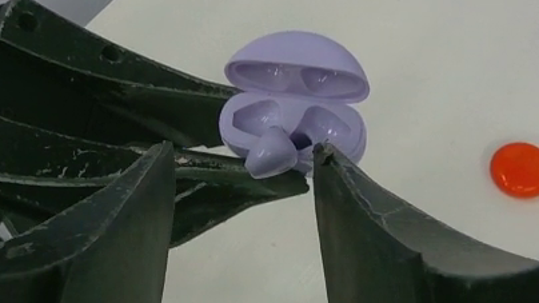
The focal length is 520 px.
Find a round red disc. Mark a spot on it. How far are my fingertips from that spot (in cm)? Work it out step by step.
Where the fingertips would meet: pixel (244, 153), depth ~ 14.9 cm
Round red disc: pixel (522, 166), depth ~ 43.5 cm
Ahead = object depth - fingertip depth = 43.5 - 14.9 = 28.6 cm
Right of the fingertips ~ 23.0 cm
Down from the fingertips ~ 4.4 cm
Straight-line distance = sqrt(ahead**2 + right**2 + down**2) = sqrt(28.6**2 + 23.0**2 + 4.4**2) = 37.0 cm
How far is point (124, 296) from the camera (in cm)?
8.4
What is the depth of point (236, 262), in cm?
48.5
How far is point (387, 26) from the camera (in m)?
0.568
